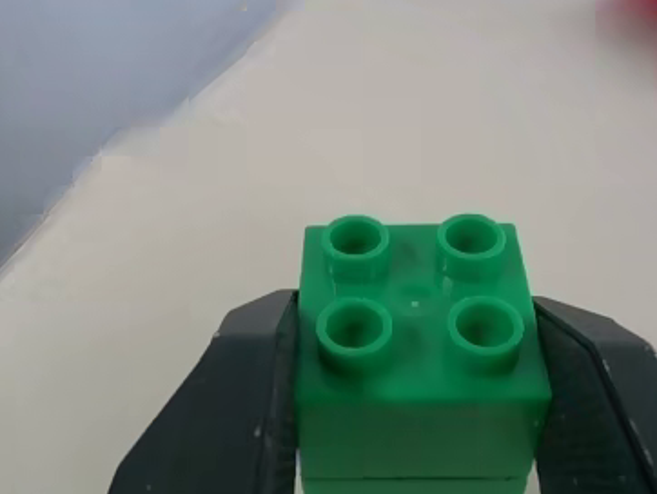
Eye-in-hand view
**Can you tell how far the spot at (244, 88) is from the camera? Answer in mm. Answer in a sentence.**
The camera is 339 mm from the spot at (244, 88).

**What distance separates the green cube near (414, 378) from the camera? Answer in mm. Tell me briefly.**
Around 87 mm.

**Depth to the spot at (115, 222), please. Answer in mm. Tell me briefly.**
Looks like 241 mm.

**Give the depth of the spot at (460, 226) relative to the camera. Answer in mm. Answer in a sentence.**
I'd estimate 101 mm.

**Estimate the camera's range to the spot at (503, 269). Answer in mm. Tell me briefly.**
99 mm from the camera.

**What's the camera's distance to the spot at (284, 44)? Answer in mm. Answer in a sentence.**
It's about 391 mm away.

